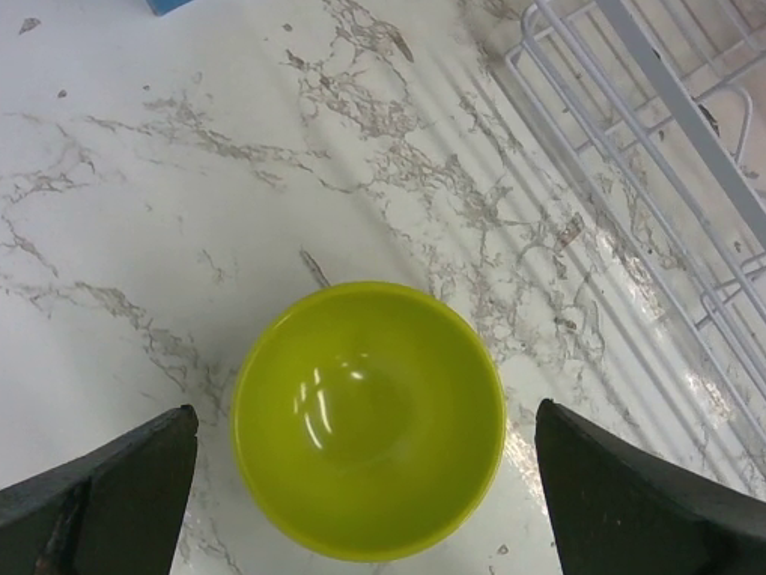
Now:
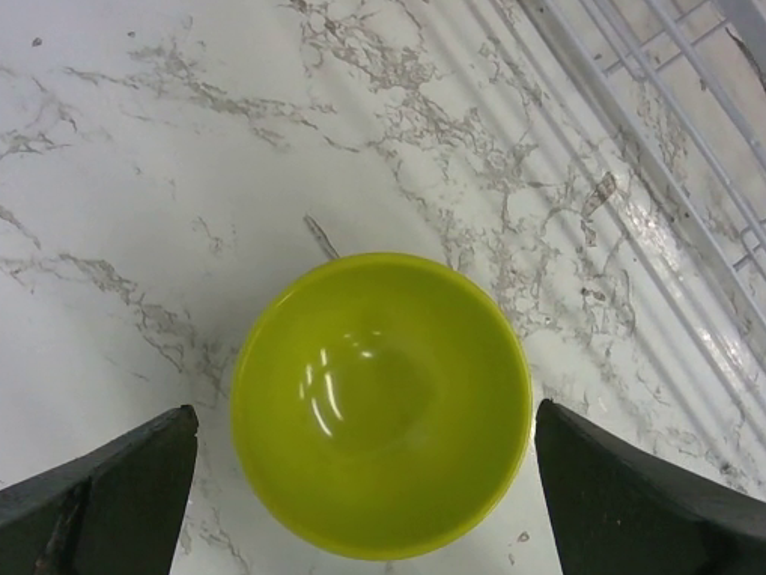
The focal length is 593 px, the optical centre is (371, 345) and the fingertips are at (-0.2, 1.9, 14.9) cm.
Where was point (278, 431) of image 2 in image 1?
[274, 442]
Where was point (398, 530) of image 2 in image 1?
[384, 535]
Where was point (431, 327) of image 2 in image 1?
[415, 350]
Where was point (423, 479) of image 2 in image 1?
[407, 489]
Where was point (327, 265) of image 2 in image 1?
[320, 292]
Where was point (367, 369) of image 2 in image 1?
[356, 388]
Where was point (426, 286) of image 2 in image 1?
[411, 313]
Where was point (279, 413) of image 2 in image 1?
[274, 426]
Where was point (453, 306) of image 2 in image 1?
[435, 330]
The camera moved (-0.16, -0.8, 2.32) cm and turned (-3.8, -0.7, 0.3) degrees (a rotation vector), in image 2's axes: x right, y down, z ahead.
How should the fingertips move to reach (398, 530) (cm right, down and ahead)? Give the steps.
Same point in image 1: (384, 535)
Lens distortion: small
Without the rotation = (384, 535) rotated by (3.8, 0.7, -0.3) degrees = (392, 492)
Disparity in y = 492 - 530 = -38 px
Pixels from centre = 492 - 345 = 147 px
Depth = (focal length × move down - pixels from centre × move ahead) / disparity = (593 × (-0.8) - 147 × 2.32) / (-38) = (-474.4 - 341.04) / (-38) = -815.44 / (-38) = 21.5 cm
Right of the camera = (x - centre x) × depth / focal length = (398 - 371) × 21.5 / 593 = 1.0 cm
Down from the camera = (y - centre y) × depth / focal length = (530 - 345) × 21.5 / 593 = 6.7 cm
Offset = (right, down, depth) - fingertips = (1.0, 6.7, 21.5) - (-0.2, 1.9, 14.9) = (1.2, 4.8, 6.6) cm
If I closed now, would that point be between the fingertips? no
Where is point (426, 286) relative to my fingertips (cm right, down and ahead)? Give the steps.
Same point in image 1: (411, 313)
Lens distortion: small
Without the rotation = (411, 313) rotated by (3.8, 0.7, -0.3) degrees = (418, 273)
Disparity in y = 273 - 286 = -13 px
Pixels from centre = 273 - 345 = -72 px
Depth = (focal length × move down - pixels from centre × move ahead) / disparity = (593 × (-0.8) - (-72) × 2.32) / (-13) = (-474.4 - (-167.04)) / (-13) = -307.36 / (-13) = 23.6 cm
Right of the camera = (x - centre x) × depth / focal length = (426 - 371) × 23.6 / 593 = 2.2 cm
Down from the camera = (y - centre y) × depth / focal length = (286 - 345) × 23.6 / 593 = -2.3 cm
Offset = (right, down, depth) - fingertips = (2.2, -2.3, 23.6) - (-0.2, 1.9, 14.9) = (2.4, -4.2, 8.7) cm
If I closed now, would that point be between the fingertips? no
